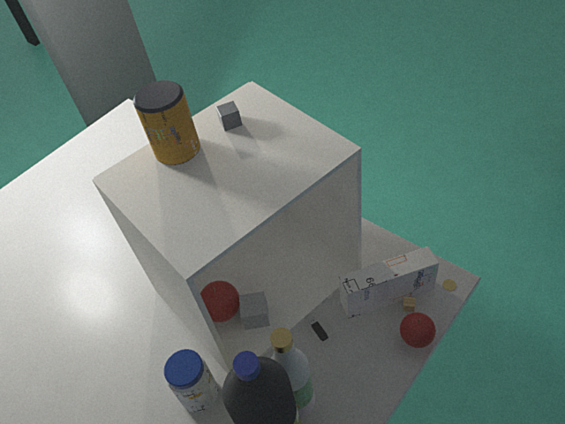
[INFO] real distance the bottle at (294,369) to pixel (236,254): 38.1 cm.
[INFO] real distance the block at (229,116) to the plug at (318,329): 41.6 cm.
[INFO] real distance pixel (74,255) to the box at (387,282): 68.5 cm.
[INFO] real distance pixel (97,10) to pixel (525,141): 195.6 cm.
